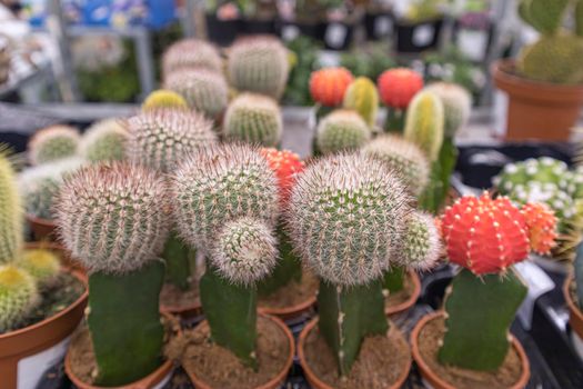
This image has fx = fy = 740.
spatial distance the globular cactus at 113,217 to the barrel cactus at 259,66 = 9.4 inches
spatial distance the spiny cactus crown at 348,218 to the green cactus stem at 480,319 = 4.2 inches
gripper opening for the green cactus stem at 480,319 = 1.4 inches
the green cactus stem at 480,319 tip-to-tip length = 2.1 inches
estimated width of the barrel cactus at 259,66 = 2.0 inches
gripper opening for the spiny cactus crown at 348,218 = 2.4 inches
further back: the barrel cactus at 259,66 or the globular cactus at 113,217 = the barrel cactus
